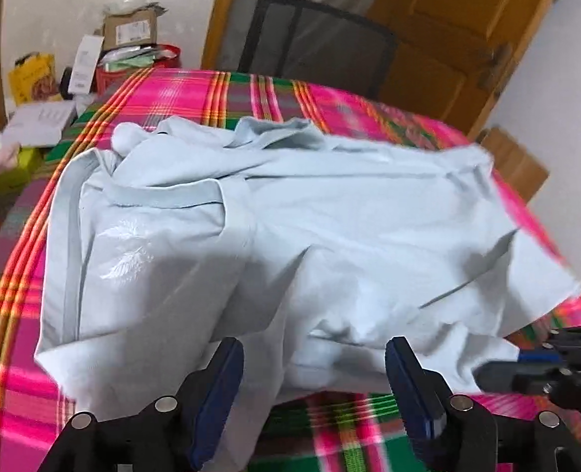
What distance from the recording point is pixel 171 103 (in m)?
0.37

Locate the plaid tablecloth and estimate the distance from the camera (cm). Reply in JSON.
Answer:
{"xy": [359, 459], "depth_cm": 12.9}

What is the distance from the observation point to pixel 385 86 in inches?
48.63

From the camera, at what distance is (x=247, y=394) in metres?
0.13

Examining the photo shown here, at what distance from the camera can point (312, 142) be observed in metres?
0.31

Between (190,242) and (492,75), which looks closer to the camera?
(190,242)

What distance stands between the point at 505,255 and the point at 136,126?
1.300ft

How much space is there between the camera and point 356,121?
0.46 m

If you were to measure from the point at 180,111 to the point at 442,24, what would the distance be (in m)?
1.08

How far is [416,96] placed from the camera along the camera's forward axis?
1039 mm

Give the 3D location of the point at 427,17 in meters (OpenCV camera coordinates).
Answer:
(0.528, -0.912, 0.929)

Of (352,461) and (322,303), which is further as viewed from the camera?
(322,303)

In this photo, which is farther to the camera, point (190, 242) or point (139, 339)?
point (190, 242)

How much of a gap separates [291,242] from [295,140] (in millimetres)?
122

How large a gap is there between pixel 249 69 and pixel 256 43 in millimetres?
80

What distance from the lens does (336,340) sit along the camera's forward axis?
0.17 meters

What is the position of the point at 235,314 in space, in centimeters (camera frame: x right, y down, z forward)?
(-3.2, 4.5, 17.2)

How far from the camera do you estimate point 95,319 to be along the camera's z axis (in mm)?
148
